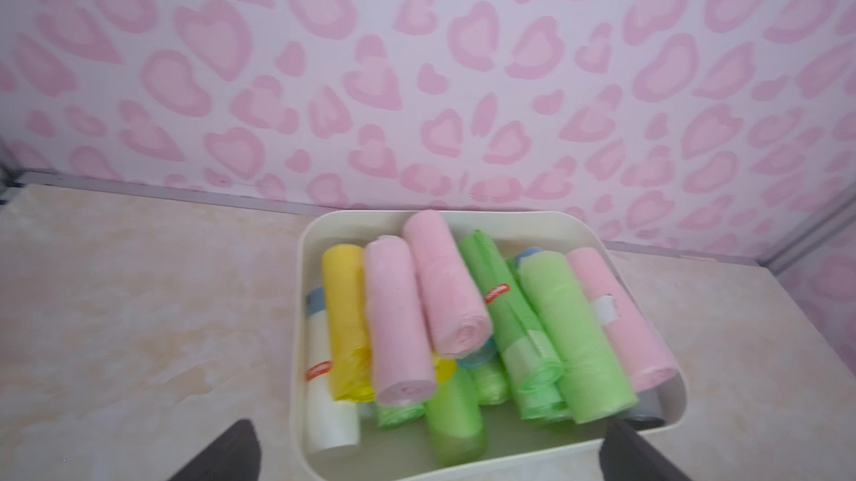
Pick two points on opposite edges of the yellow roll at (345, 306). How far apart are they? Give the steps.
Physical size: about 13.6 cm
Opposite edges: (342, 244), (352, 401)
Apparent size = sqrt((352 - 342)^2 + (401 - 244)^2) = 157 px
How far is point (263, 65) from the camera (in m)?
0.384
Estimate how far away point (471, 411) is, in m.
0.311
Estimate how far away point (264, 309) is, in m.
0.384
